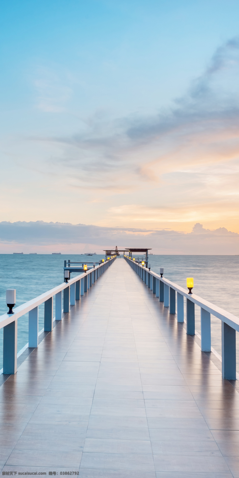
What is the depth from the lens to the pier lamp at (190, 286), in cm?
543.4
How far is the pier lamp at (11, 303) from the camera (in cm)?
355.7
